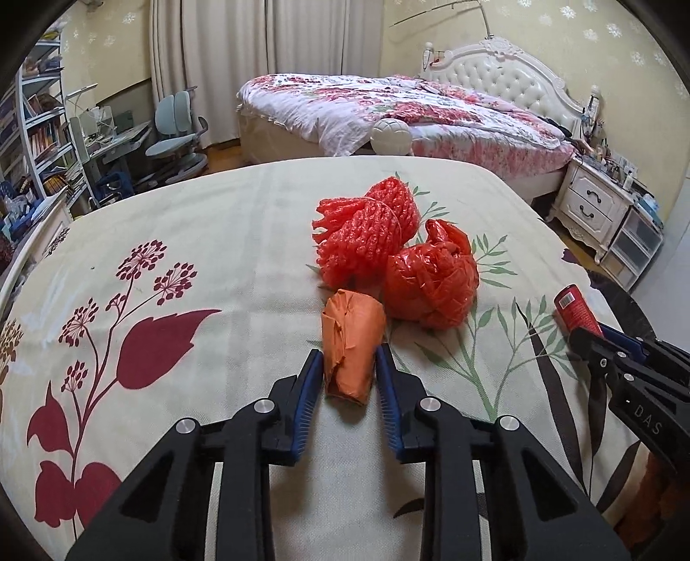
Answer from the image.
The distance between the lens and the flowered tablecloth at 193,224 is 219 mm.
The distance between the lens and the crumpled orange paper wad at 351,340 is 117 mm.
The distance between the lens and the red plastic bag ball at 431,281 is 121 mm.
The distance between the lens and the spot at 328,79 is 1542 mm.
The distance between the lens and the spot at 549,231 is 239 mm.
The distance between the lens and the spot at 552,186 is 1226 mm.
